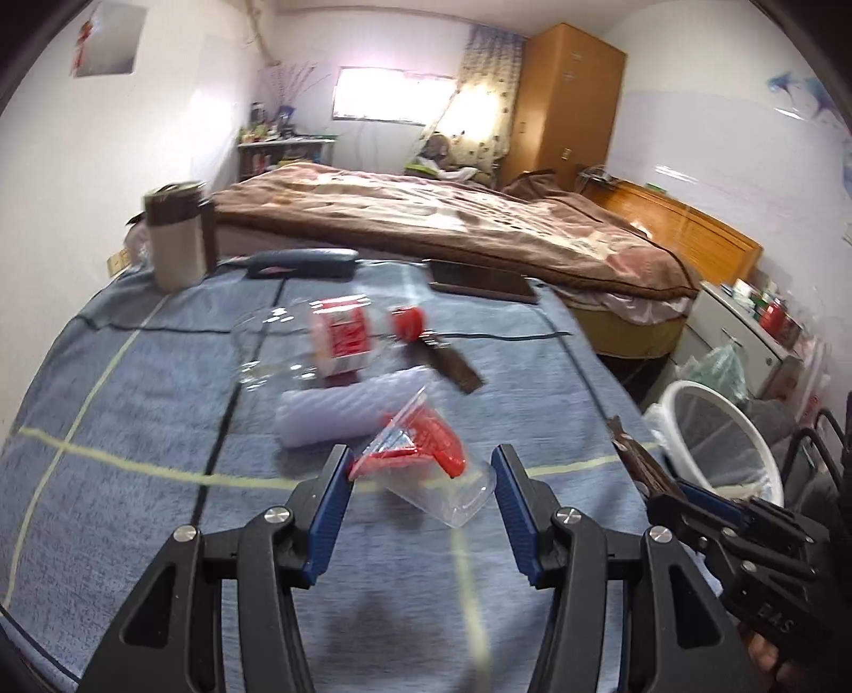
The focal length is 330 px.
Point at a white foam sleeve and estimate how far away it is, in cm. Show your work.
Location: (341, 413)
Opposite edges: (353, 384), (362, 436)
Span in pixels = sqrt((362 - 353)**2 + (436 - 384)**2) = 53 px
Physical span ~ 3.4 cm
Depth = focal length * physical span / span in pixels = 330 * 3.4 / 53 = 21.2 cm
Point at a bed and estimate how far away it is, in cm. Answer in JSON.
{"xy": [453, 219], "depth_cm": 100.9}
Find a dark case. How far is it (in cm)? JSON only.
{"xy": [304, 262], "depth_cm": 37.8}
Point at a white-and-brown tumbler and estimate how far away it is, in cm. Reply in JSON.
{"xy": [176, 235], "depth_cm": 28.2}
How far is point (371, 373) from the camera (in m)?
0.267
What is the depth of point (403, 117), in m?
2.164
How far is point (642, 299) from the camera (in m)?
0.837
